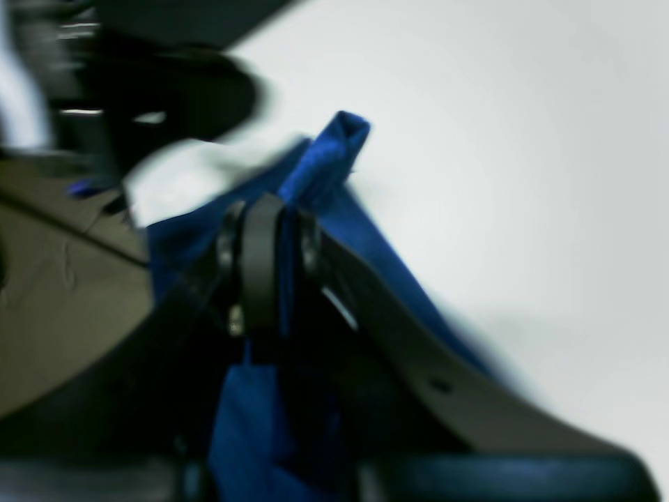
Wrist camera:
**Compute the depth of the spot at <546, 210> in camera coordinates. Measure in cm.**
Roughly 20.5 centimetres

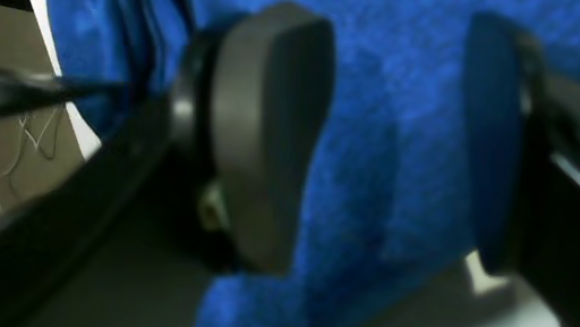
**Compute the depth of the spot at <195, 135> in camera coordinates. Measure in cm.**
Roughly 8.5 centimetres

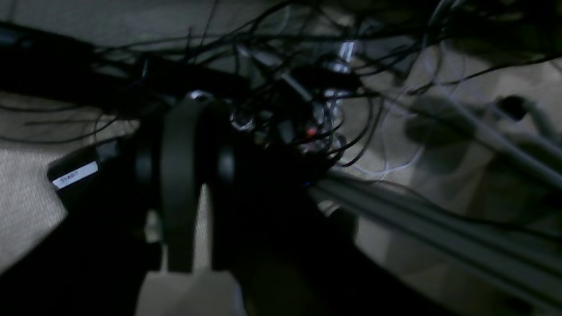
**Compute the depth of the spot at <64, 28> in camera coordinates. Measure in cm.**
Roughly 54.4 centimetres

